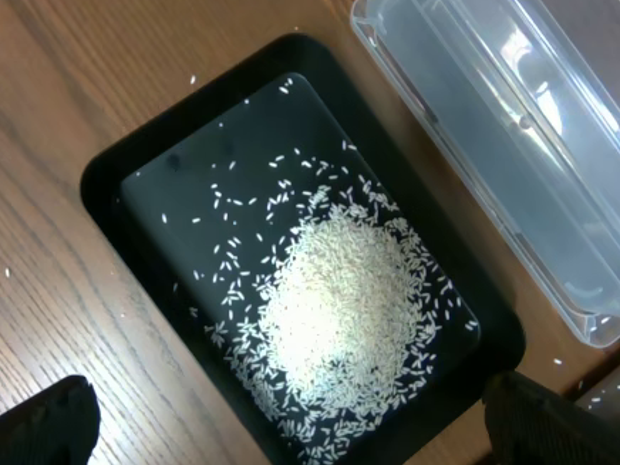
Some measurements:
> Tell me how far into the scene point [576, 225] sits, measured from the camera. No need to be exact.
0.29 m
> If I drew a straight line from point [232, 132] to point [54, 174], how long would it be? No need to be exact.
0.13 m
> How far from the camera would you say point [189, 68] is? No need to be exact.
0.33 m
